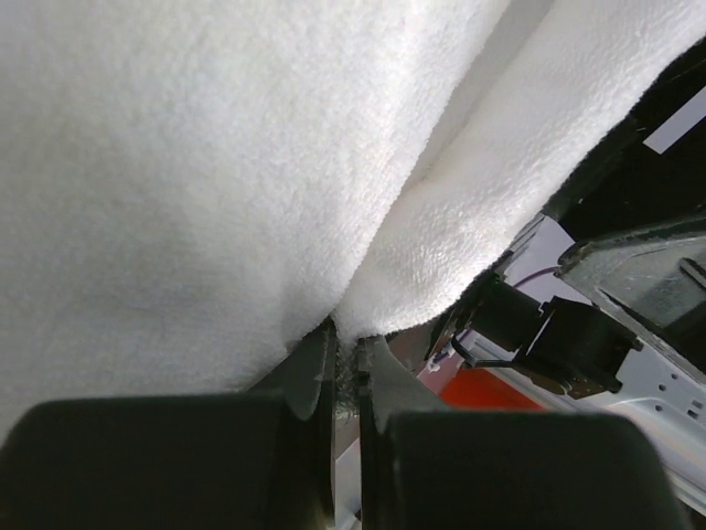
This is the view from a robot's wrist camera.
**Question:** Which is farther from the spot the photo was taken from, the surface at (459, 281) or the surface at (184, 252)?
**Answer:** surface at (459, 281)

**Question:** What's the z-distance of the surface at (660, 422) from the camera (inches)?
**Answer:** 15.0

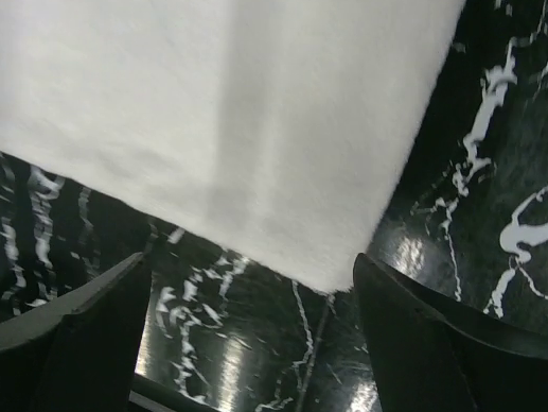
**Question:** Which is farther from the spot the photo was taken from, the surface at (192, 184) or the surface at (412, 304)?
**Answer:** surface at (192, 184)

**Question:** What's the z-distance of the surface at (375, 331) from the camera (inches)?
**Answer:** 5.0

